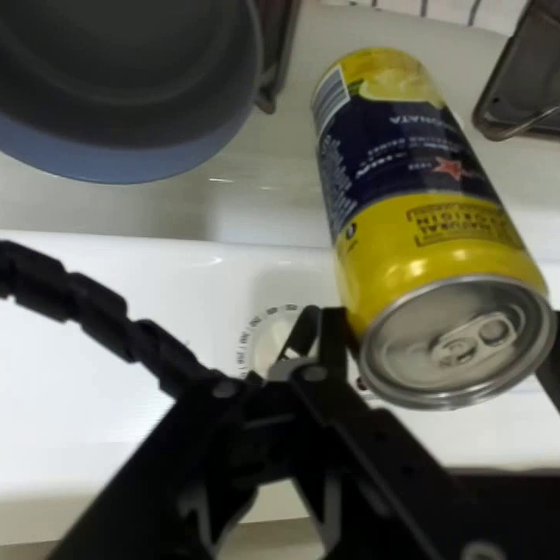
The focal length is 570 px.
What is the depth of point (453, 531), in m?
0.072
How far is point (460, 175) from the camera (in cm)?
16.2
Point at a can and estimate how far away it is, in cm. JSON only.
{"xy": [412, 166], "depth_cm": 16.3}
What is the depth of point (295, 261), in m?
0.387
